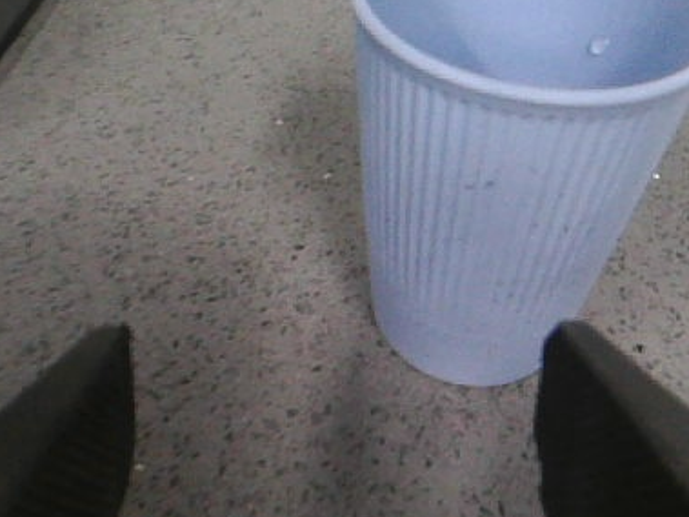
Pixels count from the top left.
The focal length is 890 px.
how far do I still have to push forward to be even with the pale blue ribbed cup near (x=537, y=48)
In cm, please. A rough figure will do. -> The pale blue ribbed cup near (x=537, y=48): 13 centimeters.
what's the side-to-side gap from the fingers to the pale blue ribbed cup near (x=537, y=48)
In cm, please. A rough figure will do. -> My estimate is 5 centimeters right.
